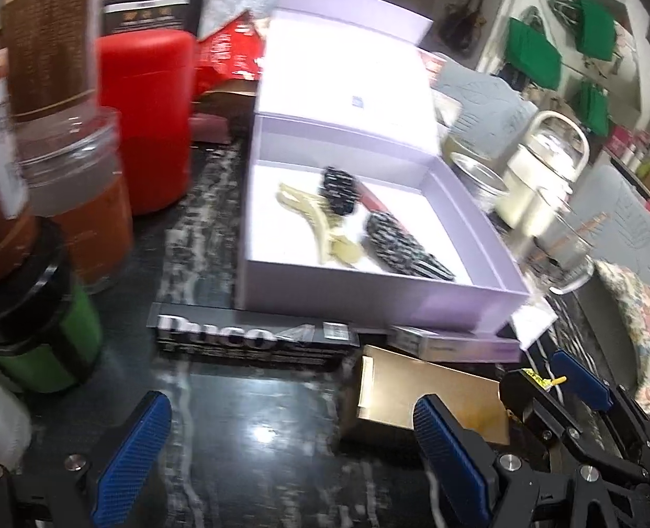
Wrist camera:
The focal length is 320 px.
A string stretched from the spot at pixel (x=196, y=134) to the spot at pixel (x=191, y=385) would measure 11.9 inches.
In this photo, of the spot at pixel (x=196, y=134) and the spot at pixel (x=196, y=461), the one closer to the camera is the spot at pixel (x=196, y=461).
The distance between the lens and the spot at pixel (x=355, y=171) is 14.6 inches.
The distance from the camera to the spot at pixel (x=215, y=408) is 6.1 inches.
